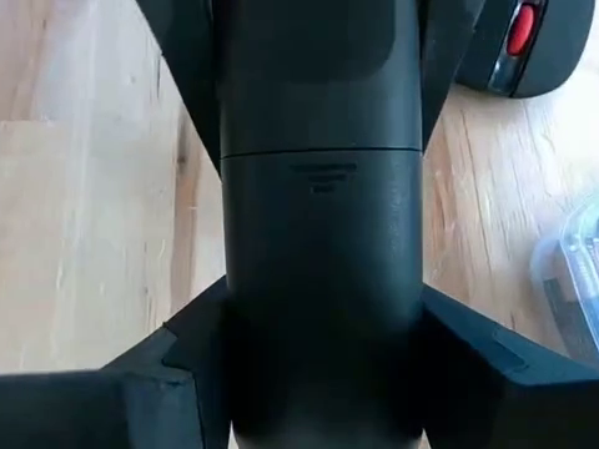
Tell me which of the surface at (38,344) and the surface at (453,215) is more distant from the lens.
That would be the surface at (453,215).
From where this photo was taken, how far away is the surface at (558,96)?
Approximately 7.4 in.
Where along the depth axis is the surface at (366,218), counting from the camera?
3.0 in.
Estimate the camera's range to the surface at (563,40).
I'd estimate 6.5 in.
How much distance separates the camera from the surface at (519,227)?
6.7 in or so.
